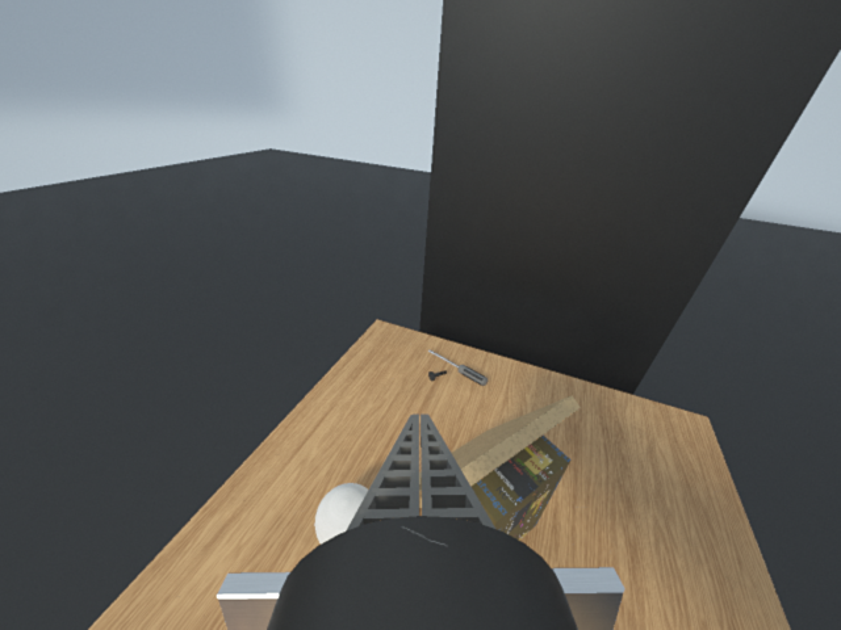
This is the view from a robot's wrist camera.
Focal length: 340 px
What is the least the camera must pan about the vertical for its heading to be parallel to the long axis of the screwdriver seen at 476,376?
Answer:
53 degrees.
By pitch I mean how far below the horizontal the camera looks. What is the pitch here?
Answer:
34 degrees.
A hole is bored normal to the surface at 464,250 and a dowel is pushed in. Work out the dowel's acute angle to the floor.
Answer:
0 degrees.
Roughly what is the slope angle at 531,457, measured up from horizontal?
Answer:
0 degrees.
